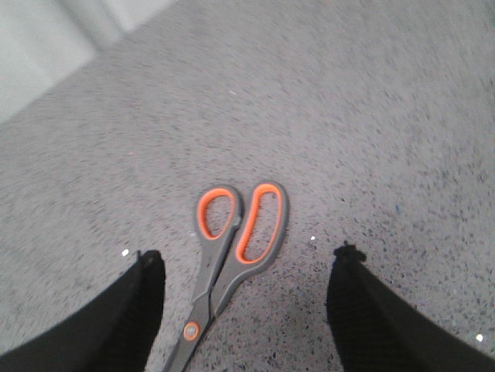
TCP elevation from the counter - 0.152 m
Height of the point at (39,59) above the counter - 0.038 m
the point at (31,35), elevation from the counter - 0.063 m
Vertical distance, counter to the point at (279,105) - 0.000 m
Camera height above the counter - 0.264 m
